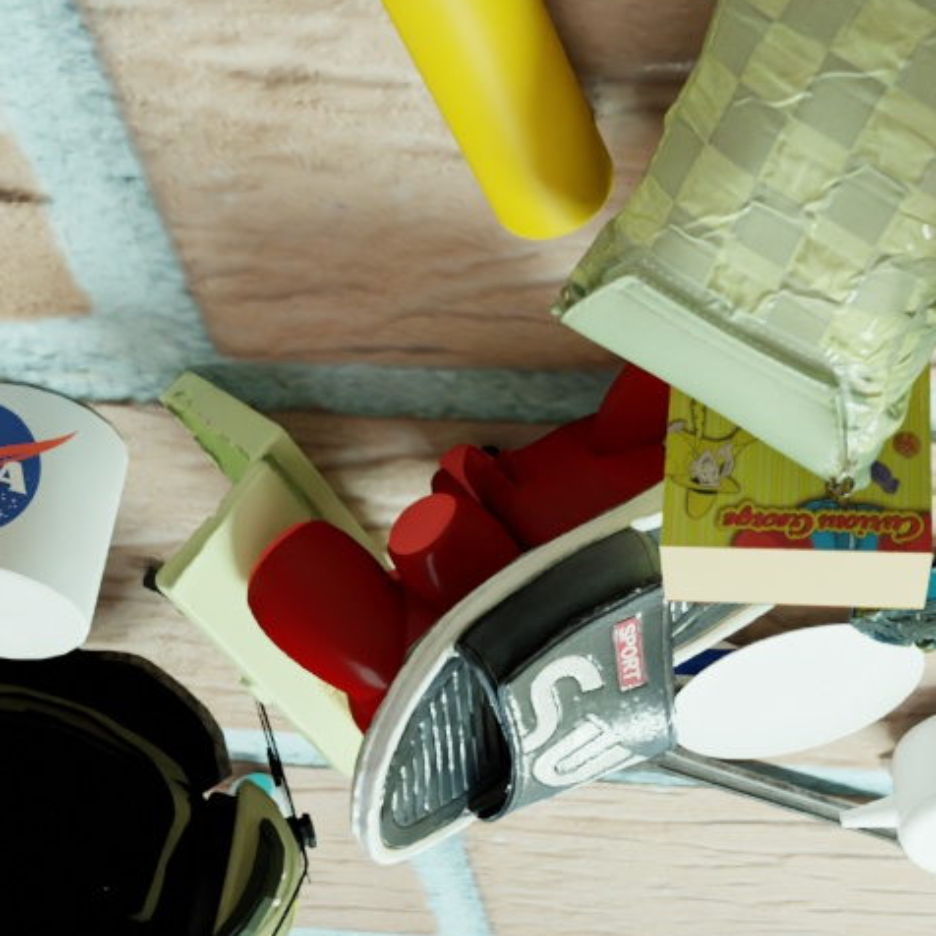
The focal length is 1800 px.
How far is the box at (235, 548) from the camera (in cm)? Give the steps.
Opposite edges: (182, 375), (350, 774)
True size ~ 19.3 cm
Size in the image = sqrt((350 - 182)**2 + (774 - 375)**2) = 433 px
Distance = focal length * true size / size in the image = 1800 * 19.3 / 433 = 80.2 cm
